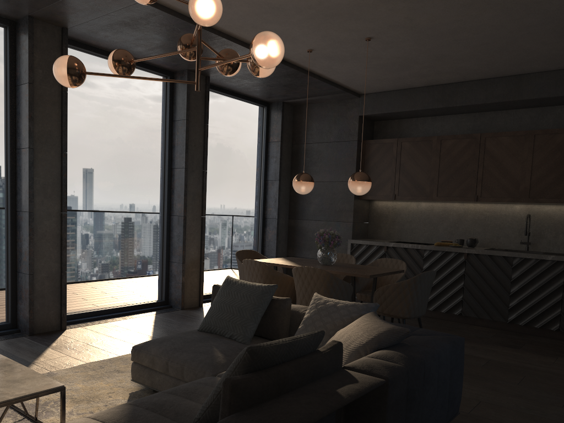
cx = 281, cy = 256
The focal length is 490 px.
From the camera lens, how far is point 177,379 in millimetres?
3153

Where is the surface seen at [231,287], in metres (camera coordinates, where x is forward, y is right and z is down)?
(3.72, -0.39, 0.24)

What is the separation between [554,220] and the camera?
6024 mm

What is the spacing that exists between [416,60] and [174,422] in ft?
15.8

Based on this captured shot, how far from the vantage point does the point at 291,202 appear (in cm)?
789

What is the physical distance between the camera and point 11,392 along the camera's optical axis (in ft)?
8.23

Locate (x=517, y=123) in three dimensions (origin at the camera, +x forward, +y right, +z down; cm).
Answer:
(623, 302, -170)

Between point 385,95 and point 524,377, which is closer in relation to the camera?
point 524,377

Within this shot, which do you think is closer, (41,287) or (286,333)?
(286,333)

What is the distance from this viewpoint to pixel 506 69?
558 centimetres

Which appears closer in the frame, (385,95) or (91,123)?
(91,123)

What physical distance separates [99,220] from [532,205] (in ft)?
17.4

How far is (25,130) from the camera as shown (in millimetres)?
4595

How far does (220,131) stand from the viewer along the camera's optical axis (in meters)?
6.92

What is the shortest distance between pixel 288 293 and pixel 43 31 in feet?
11.2

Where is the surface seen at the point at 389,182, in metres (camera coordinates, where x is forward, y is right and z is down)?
(6.97, 1.54, -1.06)

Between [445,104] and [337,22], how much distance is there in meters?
2.47

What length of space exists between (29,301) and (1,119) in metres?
1.75

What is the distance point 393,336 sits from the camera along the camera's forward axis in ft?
8.82

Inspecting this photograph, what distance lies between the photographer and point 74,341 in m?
4.61

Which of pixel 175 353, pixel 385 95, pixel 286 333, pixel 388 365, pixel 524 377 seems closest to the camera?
pixel 388 365

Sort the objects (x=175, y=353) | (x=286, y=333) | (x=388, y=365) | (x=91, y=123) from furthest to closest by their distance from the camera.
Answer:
(x=91, y=123) > (x=286, y=333) > (x=175, y=353) > (x=388, y=365)

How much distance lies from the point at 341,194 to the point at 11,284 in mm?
4517
